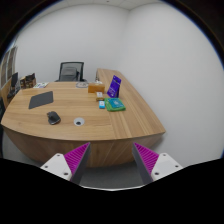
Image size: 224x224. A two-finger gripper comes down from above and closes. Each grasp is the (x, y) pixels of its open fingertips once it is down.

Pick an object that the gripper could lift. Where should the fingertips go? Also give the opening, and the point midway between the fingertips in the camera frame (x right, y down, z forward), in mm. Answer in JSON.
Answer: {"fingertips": [[47, 118], [59, 115]], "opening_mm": 85, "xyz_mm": [-375, 33, 468]}

